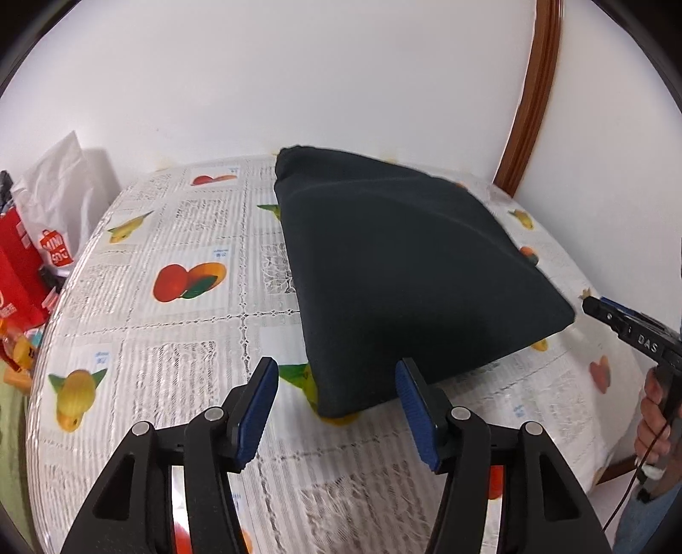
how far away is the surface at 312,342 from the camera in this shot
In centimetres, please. ~16.3cm
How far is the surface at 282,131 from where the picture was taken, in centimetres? ~44.7cm
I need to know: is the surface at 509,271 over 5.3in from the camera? yes
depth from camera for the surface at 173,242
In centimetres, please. ~27.1cm
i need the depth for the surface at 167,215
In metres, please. ~0.306m
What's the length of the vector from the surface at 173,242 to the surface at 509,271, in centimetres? ~36.6cm
